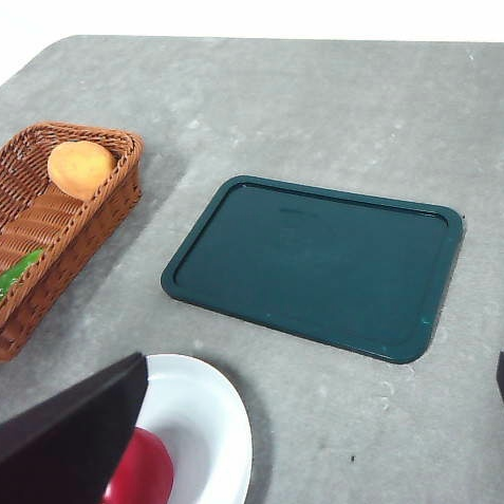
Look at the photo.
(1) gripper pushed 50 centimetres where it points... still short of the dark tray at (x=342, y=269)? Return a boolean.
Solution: False
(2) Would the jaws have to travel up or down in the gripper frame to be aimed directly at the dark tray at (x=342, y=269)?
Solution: down
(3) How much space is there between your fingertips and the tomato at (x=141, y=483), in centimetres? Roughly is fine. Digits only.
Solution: 25
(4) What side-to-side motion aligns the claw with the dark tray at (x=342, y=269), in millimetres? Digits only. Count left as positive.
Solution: -18
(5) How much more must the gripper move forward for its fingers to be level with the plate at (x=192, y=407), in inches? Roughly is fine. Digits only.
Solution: 8
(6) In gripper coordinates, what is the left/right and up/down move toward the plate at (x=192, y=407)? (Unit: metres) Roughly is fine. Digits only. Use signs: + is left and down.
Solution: (0.10, 0.18)
